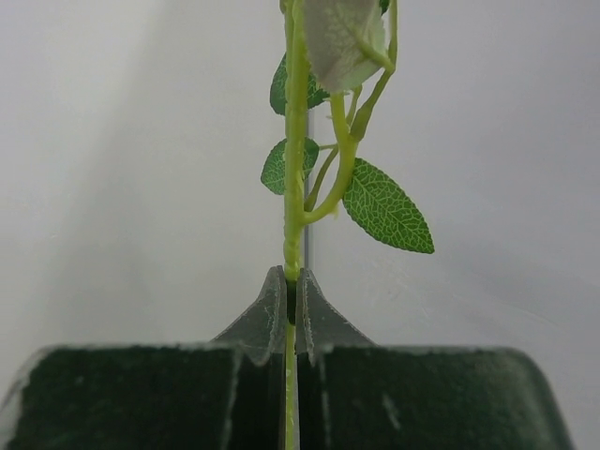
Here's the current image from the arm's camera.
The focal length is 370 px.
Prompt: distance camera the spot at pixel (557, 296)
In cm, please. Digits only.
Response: 32.8

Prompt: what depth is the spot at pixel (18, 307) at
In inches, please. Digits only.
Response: 18.2

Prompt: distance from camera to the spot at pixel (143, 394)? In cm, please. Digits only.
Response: 3.1

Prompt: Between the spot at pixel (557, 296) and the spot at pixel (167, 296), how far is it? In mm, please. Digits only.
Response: 513

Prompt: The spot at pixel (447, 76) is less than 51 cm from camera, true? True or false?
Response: true

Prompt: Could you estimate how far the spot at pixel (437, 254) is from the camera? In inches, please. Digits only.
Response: 16.9

